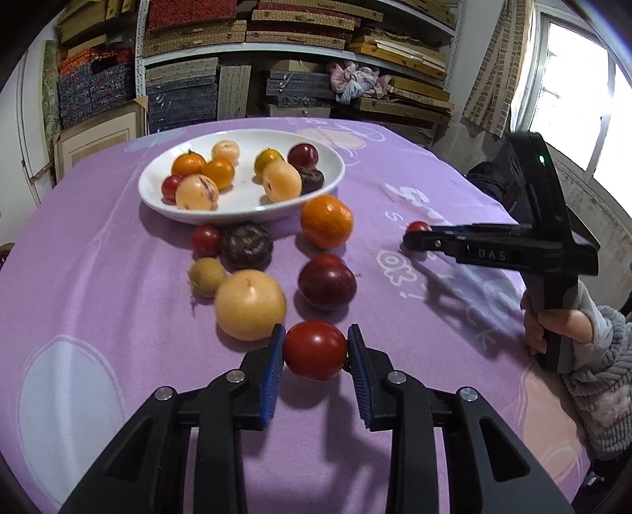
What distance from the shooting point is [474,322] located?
0.601 feet

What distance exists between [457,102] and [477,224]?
169.8 centimetres

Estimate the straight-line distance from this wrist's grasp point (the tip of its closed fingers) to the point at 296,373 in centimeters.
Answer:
2.9

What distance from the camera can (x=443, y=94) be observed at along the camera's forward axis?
1.169 meters

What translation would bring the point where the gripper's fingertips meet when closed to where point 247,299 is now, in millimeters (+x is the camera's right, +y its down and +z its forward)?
(-39, -18, 1)

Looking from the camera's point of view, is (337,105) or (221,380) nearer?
(221,380)

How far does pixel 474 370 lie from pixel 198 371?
0.657 feet

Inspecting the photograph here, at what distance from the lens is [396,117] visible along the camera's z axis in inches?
48.89

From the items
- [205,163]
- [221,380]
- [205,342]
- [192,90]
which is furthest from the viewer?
[192,90]

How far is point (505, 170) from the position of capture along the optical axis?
0.985 m

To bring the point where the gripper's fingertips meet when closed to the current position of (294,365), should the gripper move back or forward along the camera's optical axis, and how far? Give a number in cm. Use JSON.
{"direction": "back", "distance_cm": 2.6}

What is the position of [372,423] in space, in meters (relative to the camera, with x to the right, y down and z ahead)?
(0.017, 0.047, 0.062)

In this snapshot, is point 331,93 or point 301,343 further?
point 331,93

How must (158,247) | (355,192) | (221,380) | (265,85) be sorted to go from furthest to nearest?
(265,85), (355,192), (158,247), (221,380)

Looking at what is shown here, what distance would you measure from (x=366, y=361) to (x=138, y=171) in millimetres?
442

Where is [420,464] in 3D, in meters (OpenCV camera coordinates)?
(0.024, 0.046, 0.039)

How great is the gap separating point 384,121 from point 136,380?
1585 millimetres

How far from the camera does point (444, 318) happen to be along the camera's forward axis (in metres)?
0.184

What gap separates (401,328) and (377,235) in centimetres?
11.0

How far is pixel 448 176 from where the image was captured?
44.0cm

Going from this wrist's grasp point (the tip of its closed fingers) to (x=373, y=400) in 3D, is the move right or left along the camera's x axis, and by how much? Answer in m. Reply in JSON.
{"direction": "right", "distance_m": 0.018}

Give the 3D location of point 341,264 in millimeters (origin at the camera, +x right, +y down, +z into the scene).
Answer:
(16, -3, 161)

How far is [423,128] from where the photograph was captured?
52.99 inches

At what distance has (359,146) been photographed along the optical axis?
466 millimetres

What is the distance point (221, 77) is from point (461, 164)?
1609 mm

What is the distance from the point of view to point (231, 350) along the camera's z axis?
0.474ft

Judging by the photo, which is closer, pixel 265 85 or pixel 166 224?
pixel 166 224
